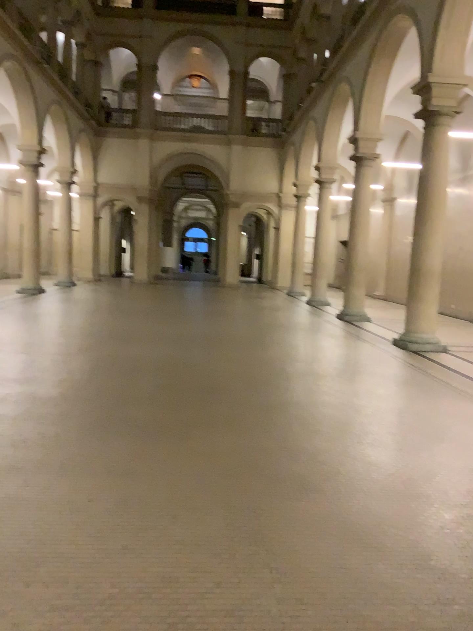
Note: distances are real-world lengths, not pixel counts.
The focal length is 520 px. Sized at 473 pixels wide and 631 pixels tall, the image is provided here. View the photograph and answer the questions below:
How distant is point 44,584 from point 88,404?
2609 millimetres

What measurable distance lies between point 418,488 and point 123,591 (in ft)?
6.90

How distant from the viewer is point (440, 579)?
2.53 m

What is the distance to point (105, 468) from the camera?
3.57 metres

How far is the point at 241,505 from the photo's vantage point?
315 cm

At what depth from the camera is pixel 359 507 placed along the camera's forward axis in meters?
3.19

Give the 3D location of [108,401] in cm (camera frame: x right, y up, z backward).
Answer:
(-121, -89, -499)

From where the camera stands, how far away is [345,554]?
269 centimetres

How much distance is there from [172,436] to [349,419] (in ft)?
5.58

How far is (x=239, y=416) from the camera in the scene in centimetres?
483

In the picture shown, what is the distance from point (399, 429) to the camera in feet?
15.3

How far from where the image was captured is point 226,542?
2740 mm

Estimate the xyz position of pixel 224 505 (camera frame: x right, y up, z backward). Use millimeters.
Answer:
(-68, -1178, -3137)

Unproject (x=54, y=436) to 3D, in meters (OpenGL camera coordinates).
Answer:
(-1.42, -1.00, -4.10)

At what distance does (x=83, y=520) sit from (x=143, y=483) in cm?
54

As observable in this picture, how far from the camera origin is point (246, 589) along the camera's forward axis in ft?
7.82
